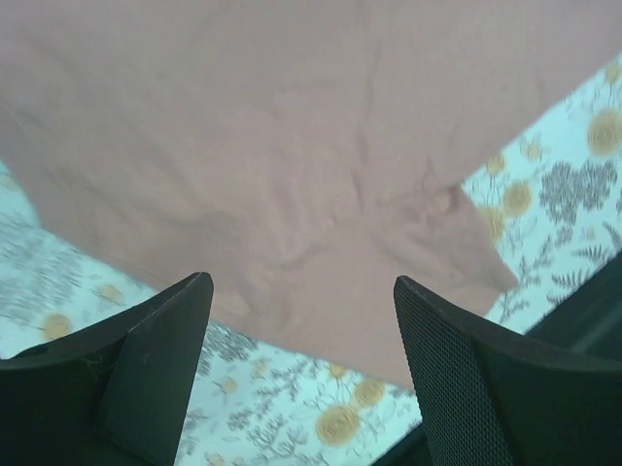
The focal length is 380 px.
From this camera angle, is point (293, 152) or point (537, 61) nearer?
point (293, 152)

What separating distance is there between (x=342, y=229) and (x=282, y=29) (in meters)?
0.155

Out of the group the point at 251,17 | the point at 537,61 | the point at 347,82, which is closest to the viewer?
the point at 251,17

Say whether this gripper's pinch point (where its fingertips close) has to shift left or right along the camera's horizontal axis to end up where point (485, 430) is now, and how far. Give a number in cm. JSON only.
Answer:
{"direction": "right", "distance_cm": 3.7}

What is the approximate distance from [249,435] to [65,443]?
288 mm

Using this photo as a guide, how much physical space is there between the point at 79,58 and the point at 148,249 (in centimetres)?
13.6

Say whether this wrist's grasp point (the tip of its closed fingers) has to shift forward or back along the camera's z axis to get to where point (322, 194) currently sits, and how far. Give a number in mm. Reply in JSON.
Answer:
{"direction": "forward", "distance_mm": 150}

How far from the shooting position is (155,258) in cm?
28.1

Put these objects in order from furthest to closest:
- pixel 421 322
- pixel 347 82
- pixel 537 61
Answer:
pixel 537 61 > pixel 347 82 > pixel 421 322

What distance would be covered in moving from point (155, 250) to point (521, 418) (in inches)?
10.35

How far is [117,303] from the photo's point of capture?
28.1cm

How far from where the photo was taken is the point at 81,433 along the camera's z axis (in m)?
0.066

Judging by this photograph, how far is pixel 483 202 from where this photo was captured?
33.0cm

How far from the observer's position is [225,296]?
29.6 cm

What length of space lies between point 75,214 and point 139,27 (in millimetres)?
136

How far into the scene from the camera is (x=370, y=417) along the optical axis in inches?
13.40

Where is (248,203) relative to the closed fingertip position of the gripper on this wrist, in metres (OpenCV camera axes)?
(-0.040, -0.043, 0.139)

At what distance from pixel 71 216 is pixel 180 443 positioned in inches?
7.78

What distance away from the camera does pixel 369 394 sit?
33.7 cm

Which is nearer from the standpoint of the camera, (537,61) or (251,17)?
(251,17)

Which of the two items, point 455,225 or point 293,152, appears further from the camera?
point 455,225

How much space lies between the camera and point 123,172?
0.268m

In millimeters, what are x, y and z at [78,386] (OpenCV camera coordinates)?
(-38, 26, 64)

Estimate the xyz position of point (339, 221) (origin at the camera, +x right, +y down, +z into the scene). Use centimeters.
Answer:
(2.9, -1.2, 30.6)

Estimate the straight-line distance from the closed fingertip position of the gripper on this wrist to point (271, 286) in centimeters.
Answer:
15.7

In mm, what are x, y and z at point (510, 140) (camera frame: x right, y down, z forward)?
(179, -83, 325)

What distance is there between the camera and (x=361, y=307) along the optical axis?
0.321 metres
